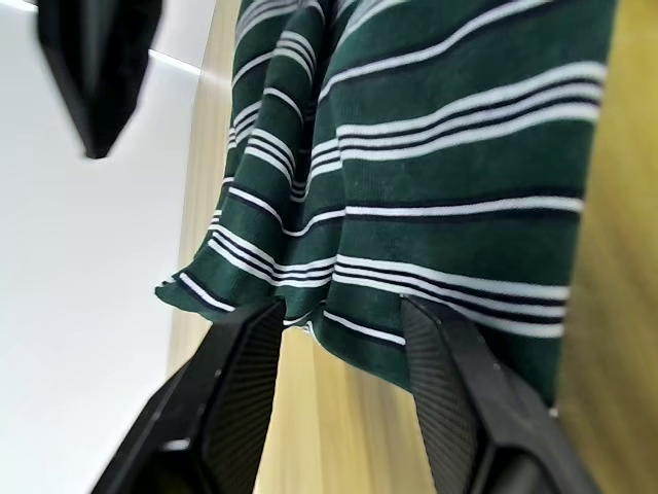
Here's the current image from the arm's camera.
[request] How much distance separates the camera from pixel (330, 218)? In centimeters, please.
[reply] Roughly 13.0 centimeters
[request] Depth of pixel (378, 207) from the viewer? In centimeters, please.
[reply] Roughly 10.4 centimeters
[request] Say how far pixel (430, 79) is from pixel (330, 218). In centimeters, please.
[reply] Roughly 6.0 centimeters
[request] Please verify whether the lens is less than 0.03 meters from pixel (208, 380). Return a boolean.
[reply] False
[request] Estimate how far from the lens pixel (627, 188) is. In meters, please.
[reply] Roughly 0.071 meters
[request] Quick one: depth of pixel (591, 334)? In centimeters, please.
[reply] Roughly 7.3 centimeters
